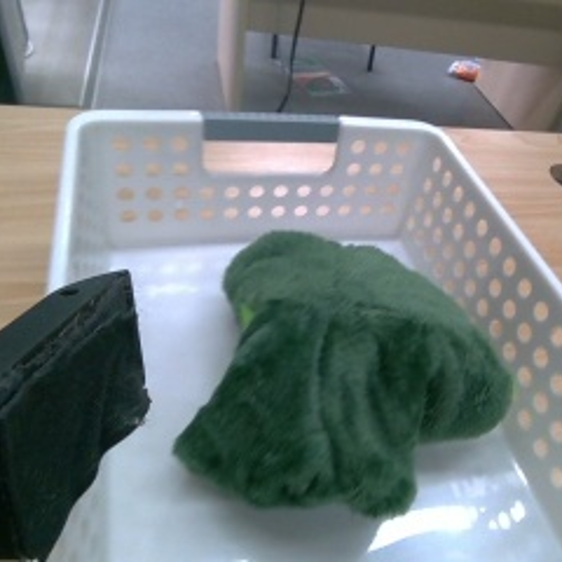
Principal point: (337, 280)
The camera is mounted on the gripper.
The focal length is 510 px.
**Question:** Provide the 3D position vector of the green plush toy in the camera's frame, axes x forward, y left, z up, in m.
**Answer:** (0.200, -0.006, -0.032)

